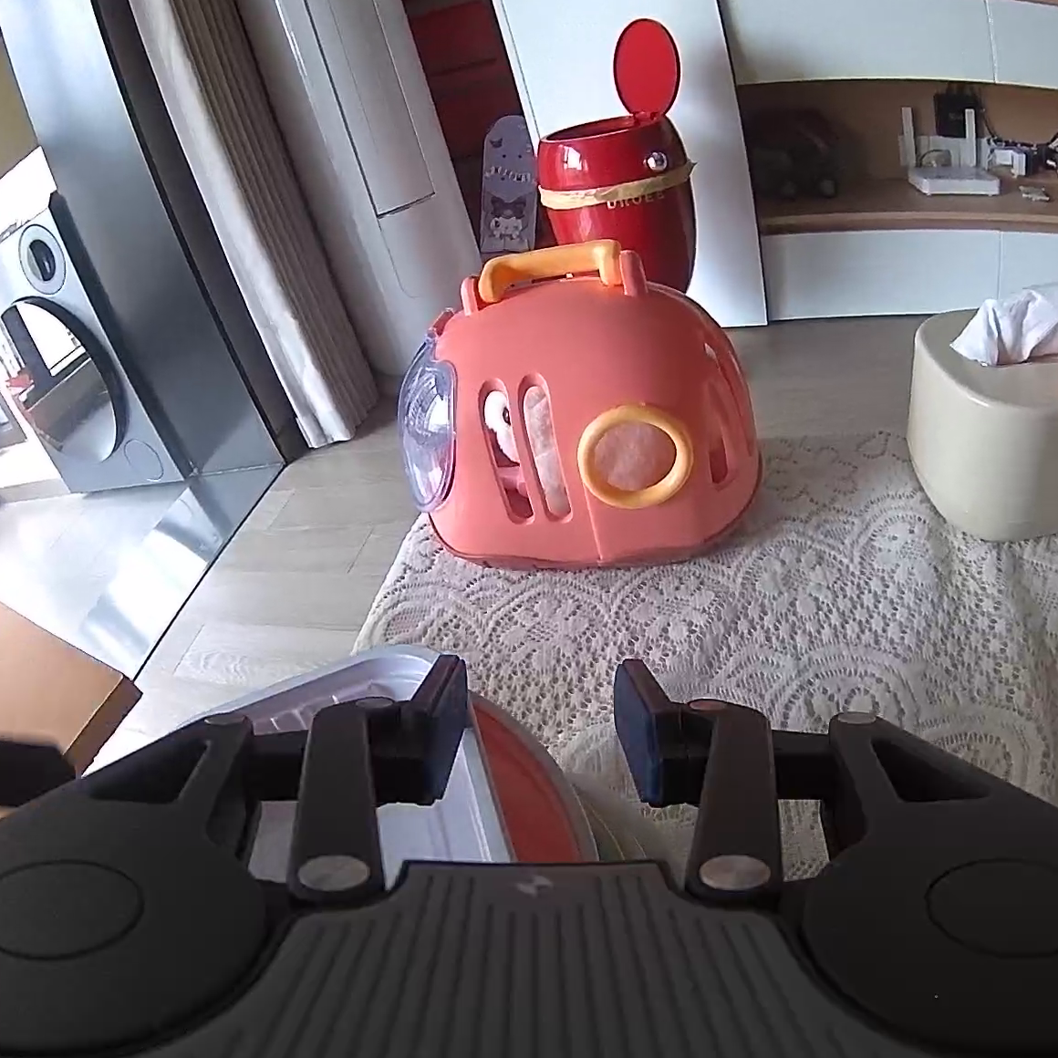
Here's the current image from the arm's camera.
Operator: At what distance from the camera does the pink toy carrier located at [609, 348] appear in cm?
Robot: Approximately 33.9cm.
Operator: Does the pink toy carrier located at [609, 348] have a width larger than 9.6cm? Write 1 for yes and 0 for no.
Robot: 1
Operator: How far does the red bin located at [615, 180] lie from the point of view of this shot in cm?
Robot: Approximately 98.1cm.
